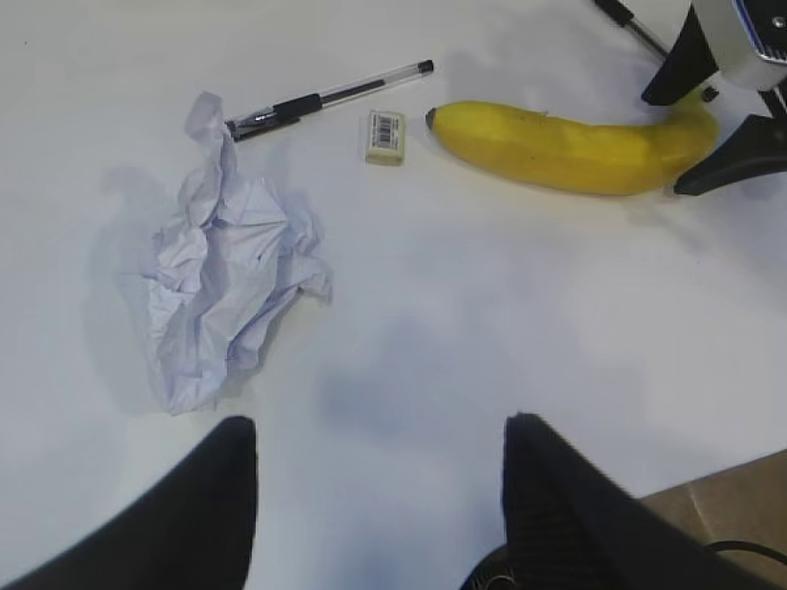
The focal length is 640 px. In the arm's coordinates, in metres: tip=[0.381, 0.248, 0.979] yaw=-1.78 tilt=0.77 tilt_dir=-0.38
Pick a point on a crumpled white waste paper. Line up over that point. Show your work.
Crumpled white waste paper: pixel (226, 295)
Where the gripper would land: (304, 516)
Gap right in the picture ≈ -0.044 m
Gap up in the picture ≈ 0.094 m
Picture right, in the arm's axes = (cos(yaw), sin(yaw)) = (cos(-1.78), sin(-1.78)) = (-0.208, -0.978)
Picture up, in the arm's axes = (-sin(yaw), cos(yaw)) = (0.978, -0.208)
Move = gap right · picture right + gap up · picture up = -0.044 · (-0.208, -0.978) + 0.094 · (0.978, -0.208) = (0.101, 0.023) m
Goal = tip + move = (0.381, 0.248) + (0.101, 0.023) = (0.482, 0.271) m
Length of the move = √(0.101² + 0.023²) = 0.104 m
Lined up before the move (within 0.02 m)? 0.104 ≥ 0.02, so no
